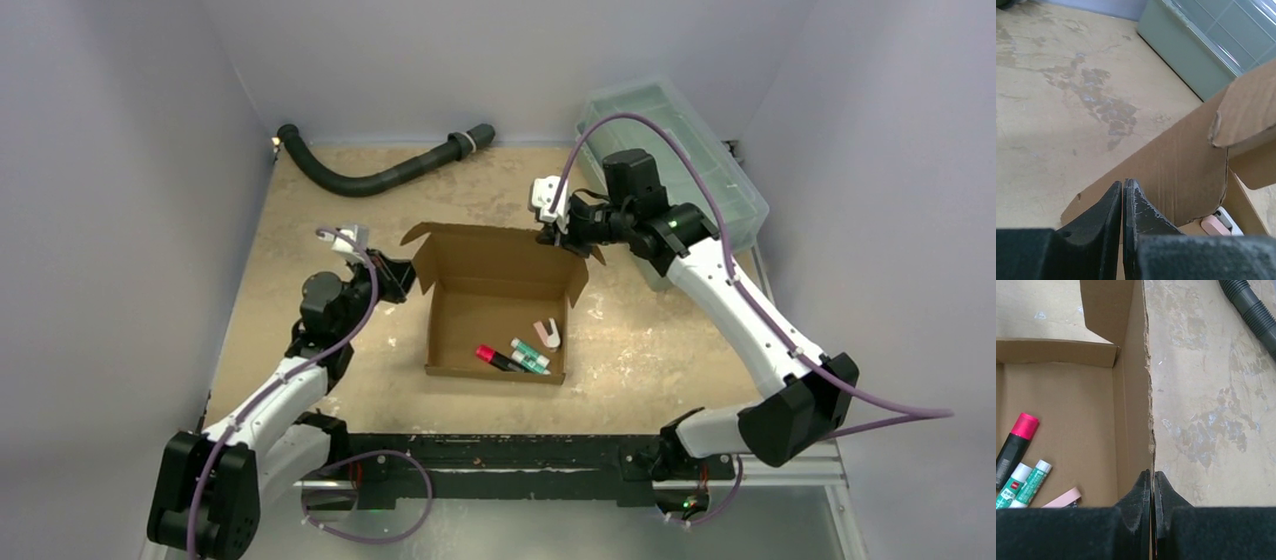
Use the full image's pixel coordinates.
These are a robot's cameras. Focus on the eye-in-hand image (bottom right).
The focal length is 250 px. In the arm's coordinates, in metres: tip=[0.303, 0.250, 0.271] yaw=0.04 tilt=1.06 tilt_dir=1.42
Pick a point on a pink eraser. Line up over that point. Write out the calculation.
Pink eraser: pixel (1062, 499)
Spot straight below the gripper: (1102, 474)
Gap right in the image: about -0.054 m
Gap up in the image: about -0.034 m
Image right, in the arm's axes = (cos(yaw), sin(yaw)) = (cos(0.04), sin(0.04)) = (0.999, 0.040)
Image up, in the arm's axes = (-sin(yaw), cos(yaw)) = (-0.040, 0.999)
Move = gap right * image right + gap up * image up = -0.054 * (0.999, 0.040) + (-0.034) * (-0.040, 0.999) = (-0.053, -0.036) m
Target = tip + move = (0.303, 0.250) + (-0.053, -0.036) = (0.250, 0.214) m
Distance to move = sqrt((-0.053)^2 + (-0.036)^2) = 0.064 m
Lined up already (within 0.02 m)? 0.064 >= 0.02, so no
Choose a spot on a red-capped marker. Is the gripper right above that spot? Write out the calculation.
Red-capped marker: pixel (1012, 448)
Spot straight below the gripper: (1102, 474)
Gap right in the image: about -0.121 m
Gap up in the image: about 0.033 m
Image right, in the arm's axes = (cos(yaw), sin(yaw)) = (cos(0.04), sin(0.04)) = (0.999, 0.040)
Image up, in the arm's axes = (-sin(yaw), cos(yaw)) = (-0.040, 0.999)
Move = gap right * image right + gap up * image up = -0.121 * (0.999, 0.040) + 0.033 * (-0.040, 0.999) = (-0.122, 0.028) m
Target = tip + move = (0.303, 0.250) + (-0.122, 0.028) = (0.181, 0.278) m
Distance to move = sqrt((-0.122)^2 + 0.028^2) = 0.125 m
Lined up (within 0.02 m)? 0.125 >= 0.02, so no
